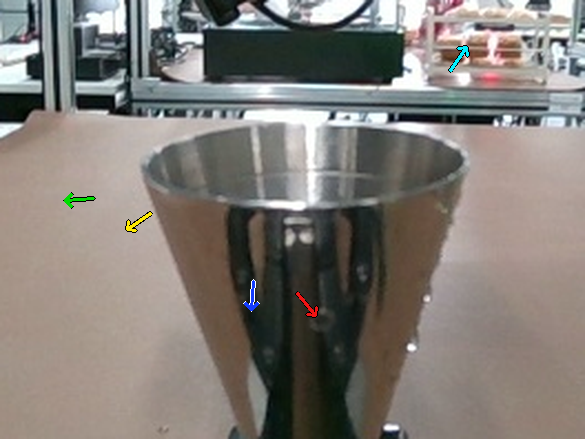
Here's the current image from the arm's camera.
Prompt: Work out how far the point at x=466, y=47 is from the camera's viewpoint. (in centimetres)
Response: approximately 227.7 cm

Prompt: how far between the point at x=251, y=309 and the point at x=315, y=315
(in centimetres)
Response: approximately 0.8 cm

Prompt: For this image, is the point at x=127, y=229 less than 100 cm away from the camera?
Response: yes

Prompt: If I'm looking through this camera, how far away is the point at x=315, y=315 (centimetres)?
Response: approximately 10.7 cm

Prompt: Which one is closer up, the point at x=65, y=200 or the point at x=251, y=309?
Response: the point at x=251, y=309

